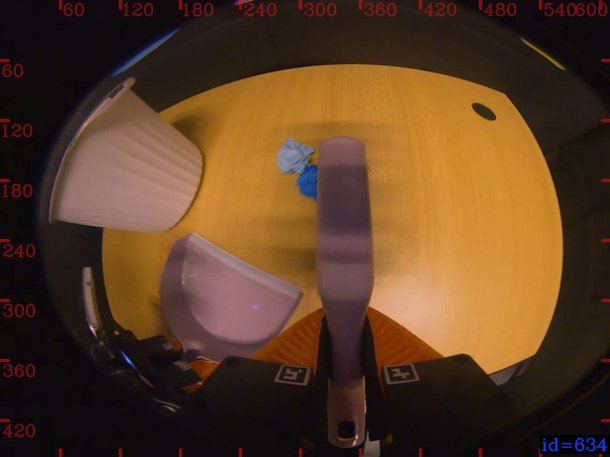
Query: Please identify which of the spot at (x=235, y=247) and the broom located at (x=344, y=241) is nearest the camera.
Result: broom located at (x=344, y=241)
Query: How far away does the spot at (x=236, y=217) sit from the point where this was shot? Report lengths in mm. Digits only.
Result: 284
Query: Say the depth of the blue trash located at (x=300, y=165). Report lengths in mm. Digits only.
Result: 255
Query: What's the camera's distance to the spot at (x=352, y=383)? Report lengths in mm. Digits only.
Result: 88
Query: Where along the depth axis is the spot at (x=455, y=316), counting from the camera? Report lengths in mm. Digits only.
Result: 193
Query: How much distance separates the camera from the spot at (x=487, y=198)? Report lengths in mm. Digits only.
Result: 198
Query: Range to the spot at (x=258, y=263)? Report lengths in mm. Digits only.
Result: 269
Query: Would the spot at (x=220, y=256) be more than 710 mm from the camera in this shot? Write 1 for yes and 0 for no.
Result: 0
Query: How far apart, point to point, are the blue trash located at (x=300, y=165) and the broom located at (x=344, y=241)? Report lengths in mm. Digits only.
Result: 193
